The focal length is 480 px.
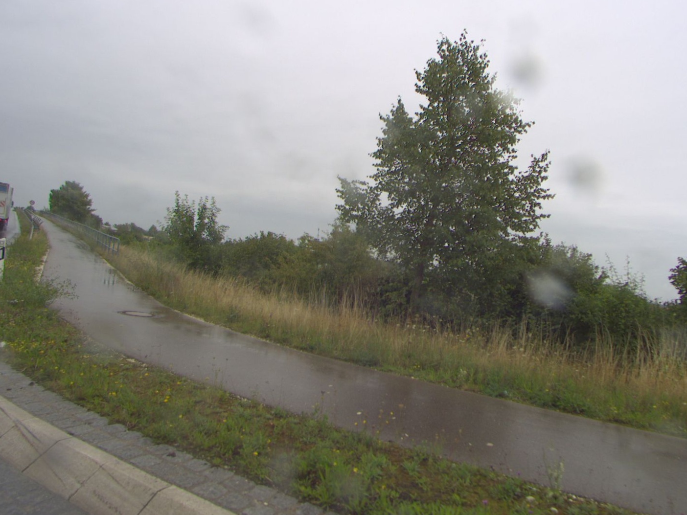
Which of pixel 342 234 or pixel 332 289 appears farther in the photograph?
pixel 342 234

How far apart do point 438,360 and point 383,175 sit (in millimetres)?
4963

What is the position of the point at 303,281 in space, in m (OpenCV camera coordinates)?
(-1.35, 0.79, 16.35)

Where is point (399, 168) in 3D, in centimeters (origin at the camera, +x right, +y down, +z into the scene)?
(121, -185, 1049)

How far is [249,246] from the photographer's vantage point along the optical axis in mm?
20345

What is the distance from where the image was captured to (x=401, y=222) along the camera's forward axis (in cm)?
1202

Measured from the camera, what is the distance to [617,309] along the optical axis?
11480mm

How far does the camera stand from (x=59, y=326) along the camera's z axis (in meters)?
6.89

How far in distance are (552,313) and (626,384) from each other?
5.67 metres

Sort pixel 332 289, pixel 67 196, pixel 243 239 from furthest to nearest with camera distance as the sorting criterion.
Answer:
pixel 67 196 → pixel 243 239 → pixel 332 289

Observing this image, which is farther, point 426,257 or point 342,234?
point 342,234

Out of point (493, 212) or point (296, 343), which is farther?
point (493, 212)

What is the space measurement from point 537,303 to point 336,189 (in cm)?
652

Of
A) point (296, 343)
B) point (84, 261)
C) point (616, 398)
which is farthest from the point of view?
point (84, 261)

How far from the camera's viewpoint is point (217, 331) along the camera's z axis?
321 inches

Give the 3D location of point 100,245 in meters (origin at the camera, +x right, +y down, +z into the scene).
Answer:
(-15.67, -0.71, 32.26)

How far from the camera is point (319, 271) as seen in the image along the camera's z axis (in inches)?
616

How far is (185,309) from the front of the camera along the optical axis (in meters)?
10.8

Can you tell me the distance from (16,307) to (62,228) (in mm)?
56275

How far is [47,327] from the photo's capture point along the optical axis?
266 inches

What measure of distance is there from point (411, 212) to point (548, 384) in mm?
5634

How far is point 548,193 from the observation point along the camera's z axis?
392 inches

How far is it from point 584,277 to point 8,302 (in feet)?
39.3
